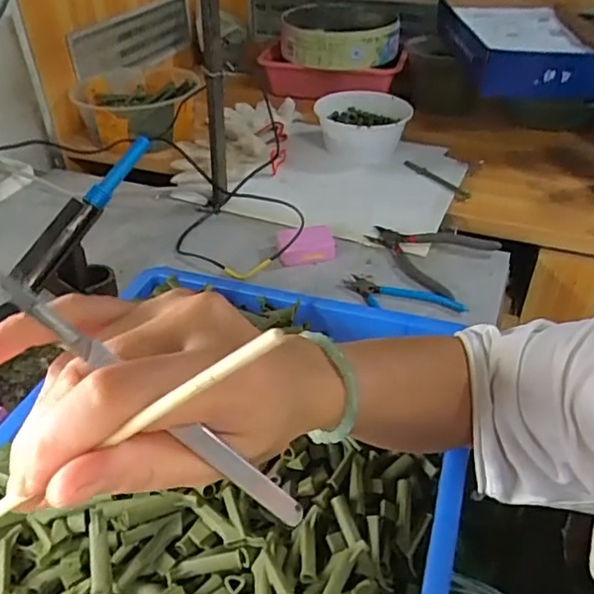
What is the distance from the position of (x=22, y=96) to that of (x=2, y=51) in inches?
3.44

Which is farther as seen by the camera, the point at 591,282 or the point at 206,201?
the point at 206,201

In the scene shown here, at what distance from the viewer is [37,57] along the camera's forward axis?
1.070 metres

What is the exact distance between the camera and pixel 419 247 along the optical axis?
0.792 m

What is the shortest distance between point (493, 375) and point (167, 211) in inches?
26.58

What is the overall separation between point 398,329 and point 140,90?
36.23 inches

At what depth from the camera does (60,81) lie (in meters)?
1.116

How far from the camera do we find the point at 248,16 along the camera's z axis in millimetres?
1744

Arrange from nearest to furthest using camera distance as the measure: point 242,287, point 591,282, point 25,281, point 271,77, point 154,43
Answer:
point 242,287 → point 25,281 → point 591,282 → point 271,77 → point 154,43

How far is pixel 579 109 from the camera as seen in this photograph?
100.3 cm

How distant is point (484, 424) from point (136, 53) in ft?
4.358

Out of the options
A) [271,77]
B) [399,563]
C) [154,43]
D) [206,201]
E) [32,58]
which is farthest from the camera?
[154,43]

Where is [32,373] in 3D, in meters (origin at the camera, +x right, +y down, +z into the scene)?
(-0.294, 0.085, 0.630)

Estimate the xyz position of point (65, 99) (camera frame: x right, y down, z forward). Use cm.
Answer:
(-46.0, -39.3, 112.4)

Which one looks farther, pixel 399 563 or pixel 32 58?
pixel 32 58

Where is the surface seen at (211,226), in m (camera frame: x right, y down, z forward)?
(-0.131, -0.108, 0.869)

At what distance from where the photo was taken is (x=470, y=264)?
0.773 meters

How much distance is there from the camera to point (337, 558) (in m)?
0.357

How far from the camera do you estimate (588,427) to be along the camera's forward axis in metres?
0.328

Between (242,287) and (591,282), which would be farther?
(591,282)

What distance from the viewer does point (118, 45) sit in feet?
4.376

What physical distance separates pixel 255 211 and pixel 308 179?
0.455 ft

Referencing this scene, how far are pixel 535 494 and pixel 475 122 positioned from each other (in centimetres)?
90.8
